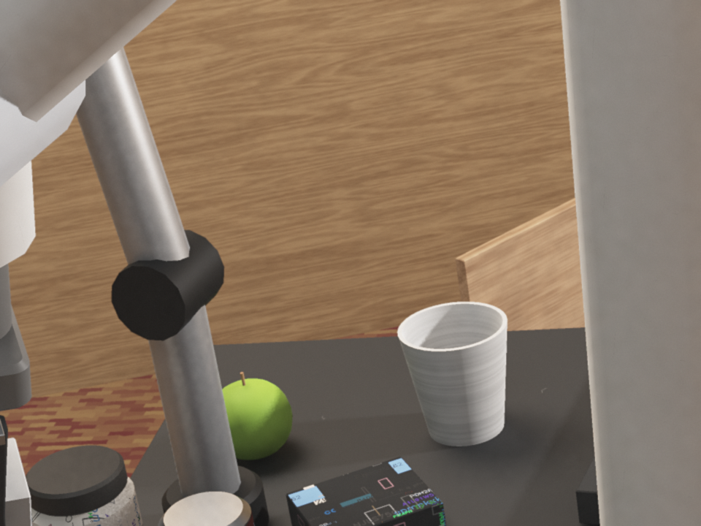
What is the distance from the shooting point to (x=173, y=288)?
111.5 cm

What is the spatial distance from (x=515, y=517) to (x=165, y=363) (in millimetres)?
256

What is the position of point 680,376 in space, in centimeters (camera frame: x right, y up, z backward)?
(13.1, -4.5, -69.9)

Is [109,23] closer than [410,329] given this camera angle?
Yes

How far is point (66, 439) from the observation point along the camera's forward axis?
325.5 cm

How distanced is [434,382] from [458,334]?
68 mm

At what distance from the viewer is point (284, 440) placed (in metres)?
1.30

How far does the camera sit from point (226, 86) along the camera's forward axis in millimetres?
3258

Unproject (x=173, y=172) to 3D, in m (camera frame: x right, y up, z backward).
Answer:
(-0.331, 0.170, -3.306)

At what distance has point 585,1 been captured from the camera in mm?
652

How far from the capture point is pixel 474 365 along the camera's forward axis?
1.25 metres

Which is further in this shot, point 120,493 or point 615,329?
point 120,493

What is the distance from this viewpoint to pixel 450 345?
4.323 feet

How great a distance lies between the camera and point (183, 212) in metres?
3.34

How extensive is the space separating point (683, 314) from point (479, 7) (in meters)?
2.63

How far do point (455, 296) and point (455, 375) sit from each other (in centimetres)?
223.2

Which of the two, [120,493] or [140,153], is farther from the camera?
[140,153]

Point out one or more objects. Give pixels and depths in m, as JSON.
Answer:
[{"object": "cup", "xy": [461, 374], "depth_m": 1.250}]
